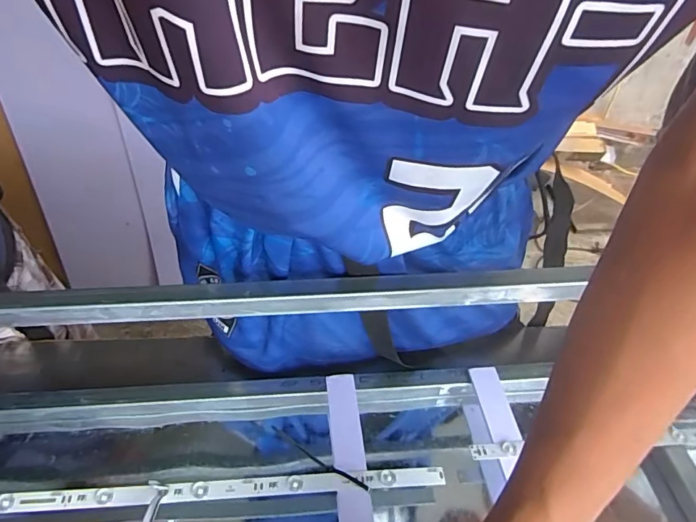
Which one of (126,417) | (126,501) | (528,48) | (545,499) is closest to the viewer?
(528,48)

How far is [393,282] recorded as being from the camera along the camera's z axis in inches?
15.37

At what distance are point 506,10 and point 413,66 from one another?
0.124 ft

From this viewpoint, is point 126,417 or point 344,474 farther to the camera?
point 126,417

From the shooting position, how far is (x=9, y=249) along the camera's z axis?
0.485 m

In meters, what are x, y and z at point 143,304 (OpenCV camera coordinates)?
(-0.154, 0.034, 0.354)

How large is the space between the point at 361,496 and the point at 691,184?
30.9 centimetres

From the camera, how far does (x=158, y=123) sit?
226mm

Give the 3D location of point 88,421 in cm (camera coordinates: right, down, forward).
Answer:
(-25.0, 15.6, 44.4)

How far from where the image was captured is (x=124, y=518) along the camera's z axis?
41.1 cm

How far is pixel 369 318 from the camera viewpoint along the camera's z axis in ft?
1.386

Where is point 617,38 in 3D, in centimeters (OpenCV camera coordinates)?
(9.5, -7.8, 17.9)

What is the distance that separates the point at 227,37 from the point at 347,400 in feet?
1.126

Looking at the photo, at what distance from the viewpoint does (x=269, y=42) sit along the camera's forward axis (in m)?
0.189

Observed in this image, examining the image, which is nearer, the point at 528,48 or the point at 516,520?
the point at 528,48

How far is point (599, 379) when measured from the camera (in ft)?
0.788

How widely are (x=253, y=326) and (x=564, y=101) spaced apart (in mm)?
310

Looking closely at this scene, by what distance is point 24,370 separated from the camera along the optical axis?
515 mm

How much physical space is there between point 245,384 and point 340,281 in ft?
0.529

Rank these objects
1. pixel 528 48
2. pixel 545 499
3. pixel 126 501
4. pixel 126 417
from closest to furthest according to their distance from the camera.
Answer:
pixel 528 48 < pixel 545 499 < pixel 126 501 < pixel 126 417

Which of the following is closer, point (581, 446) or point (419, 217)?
point (581, 446)

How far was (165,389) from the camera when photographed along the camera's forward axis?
1.524 ft
